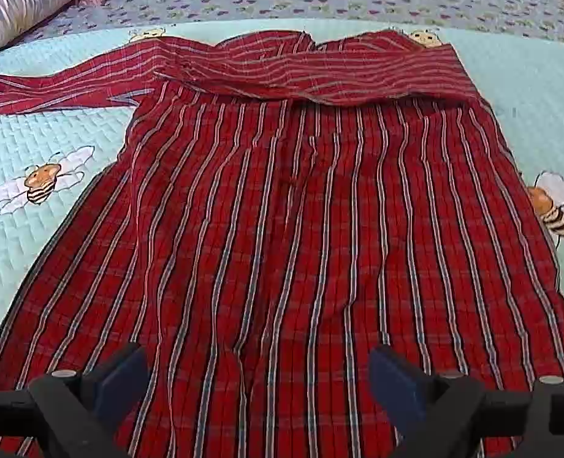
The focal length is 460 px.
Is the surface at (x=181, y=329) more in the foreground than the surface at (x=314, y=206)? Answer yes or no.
yes
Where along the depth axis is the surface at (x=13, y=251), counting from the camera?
39.5 cm
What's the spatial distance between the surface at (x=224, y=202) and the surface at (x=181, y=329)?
14.7 cm
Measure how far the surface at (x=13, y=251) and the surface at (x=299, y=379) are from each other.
30.8 cm
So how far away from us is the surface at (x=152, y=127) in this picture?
51.9 cm
